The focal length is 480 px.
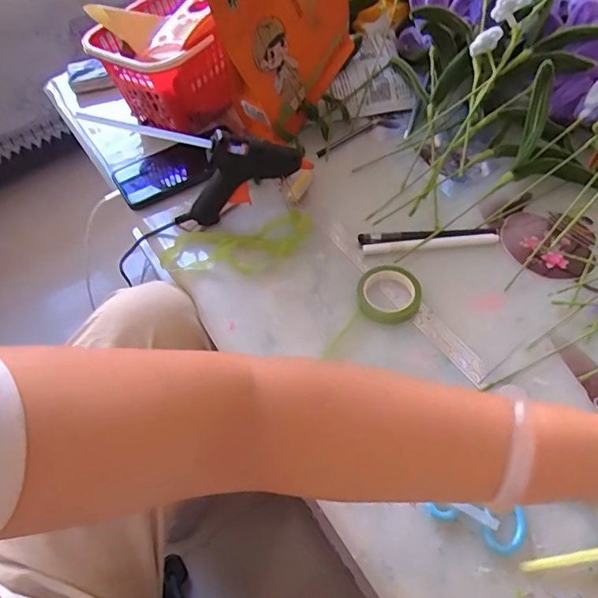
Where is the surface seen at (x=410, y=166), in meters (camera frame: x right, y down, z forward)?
(0.130, -0.154, 0.565)

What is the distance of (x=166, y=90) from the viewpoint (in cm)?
60.8

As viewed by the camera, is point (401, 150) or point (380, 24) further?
point (380, 24)

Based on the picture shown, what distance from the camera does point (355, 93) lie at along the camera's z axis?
64.7 cm

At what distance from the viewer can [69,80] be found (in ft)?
2.39

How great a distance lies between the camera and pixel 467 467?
25.8 centimetres

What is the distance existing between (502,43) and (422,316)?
367mm

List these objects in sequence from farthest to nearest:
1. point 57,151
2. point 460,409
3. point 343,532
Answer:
point 57,151 > point 343,532 > point 460,409

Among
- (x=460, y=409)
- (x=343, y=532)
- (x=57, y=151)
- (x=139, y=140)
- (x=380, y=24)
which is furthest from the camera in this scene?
(x=57, y=151)

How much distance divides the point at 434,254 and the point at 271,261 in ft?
0.55

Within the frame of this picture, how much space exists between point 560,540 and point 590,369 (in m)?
0.14

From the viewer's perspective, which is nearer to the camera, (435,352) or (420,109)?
(435,352)

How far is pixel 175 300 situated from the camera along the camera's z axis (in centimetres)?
49.2

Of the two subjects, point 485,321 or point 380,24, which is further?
point 380,24

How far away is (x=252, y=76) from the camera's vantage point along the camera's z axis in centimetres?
54.6

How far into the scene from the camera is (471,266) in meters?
0.48

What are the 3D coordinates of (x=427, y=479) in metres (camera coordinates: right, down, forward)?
(0.070, 0.098, 0.263)

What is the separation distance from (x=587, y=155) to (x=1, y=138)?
1.34m

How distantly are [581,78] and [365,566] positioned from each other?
22.01 inches

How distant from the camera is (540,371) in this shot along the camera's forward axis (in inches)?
16.33

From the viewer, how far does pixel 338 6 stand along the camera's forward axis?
578 mm

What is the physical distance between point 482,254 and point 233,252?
0.837ft

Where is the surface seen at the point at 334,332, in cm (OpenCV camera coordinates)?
(3.3, 3.1, 44.9)
